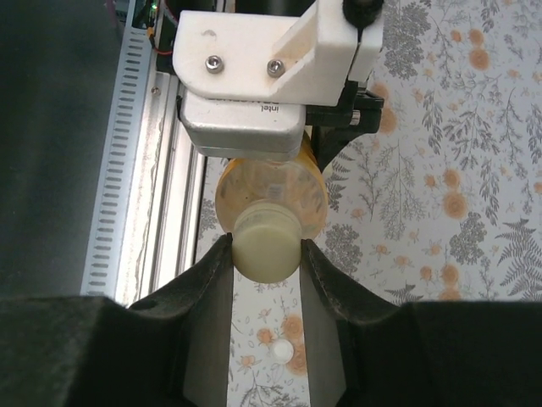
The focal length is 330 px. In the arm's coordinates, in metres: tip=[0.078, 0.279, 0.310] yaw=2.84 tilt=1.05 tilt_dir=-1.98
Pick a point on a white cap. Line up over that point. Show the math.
White cap: pixel (278, 349)
Where the gripper would land: (268, 245)
Gap right in the picture ≈ 0.066 m
Gap up in the picture ≈ -0.121 m
Picture right, in the arm's axes = (cos(yaw), sin(yaw)) = (cos(2.84), sin(2.84)) = (-0.955, 0.297)
Picture up, in the arm's axes = (-sin(yaw), cos(yaw)) = (-0.297, -0.955)
Move = gap right × picture right + gap up × picture up = 0.066 × (-0.955, 0.297) + (-0.121) × (-0.297, -0.955) = (-0.027, 0.135) m
Target = tip + move = (0.078, 0.279) + (-0.027, 0.135) = (0.051, 0.414) m
Distance to move = √((-0.027)² + 0.135²) = 0.138 m
Already lined up (within 0.02 m)? 0.138 ≥ 0.02, so no
